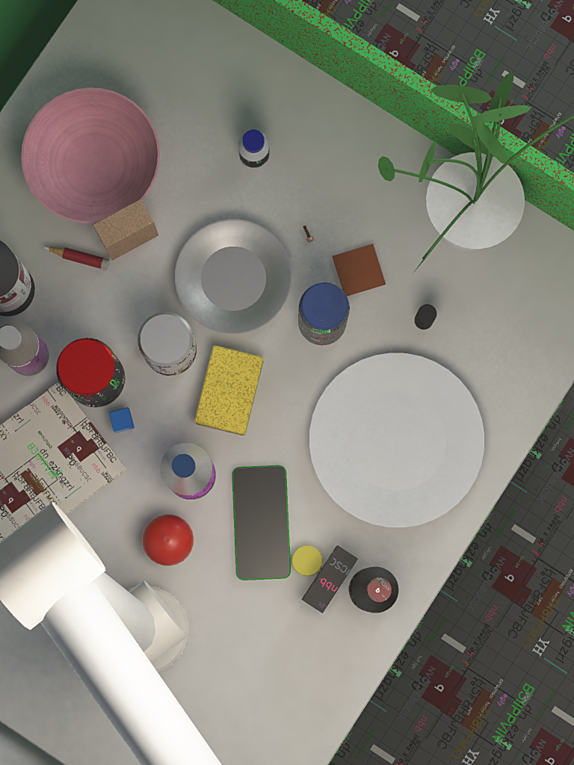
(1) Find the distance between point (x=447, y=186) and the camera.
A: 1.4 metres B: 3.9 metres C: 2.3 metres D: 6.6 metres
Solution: C
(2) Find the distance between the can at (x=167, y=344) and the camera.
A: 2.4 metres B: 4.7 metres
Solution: A
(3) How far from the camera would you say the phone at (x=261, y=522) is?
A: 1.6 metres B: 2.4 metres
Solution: B
